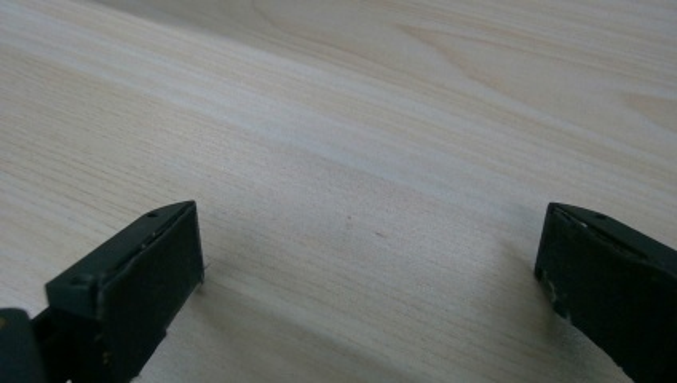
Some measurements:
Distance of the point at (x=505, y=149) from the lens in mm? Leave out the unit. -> 117
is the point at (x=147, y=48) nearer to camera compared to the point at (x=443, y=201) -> no
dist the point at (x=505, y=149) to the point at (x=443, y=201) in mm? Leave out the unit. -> 31
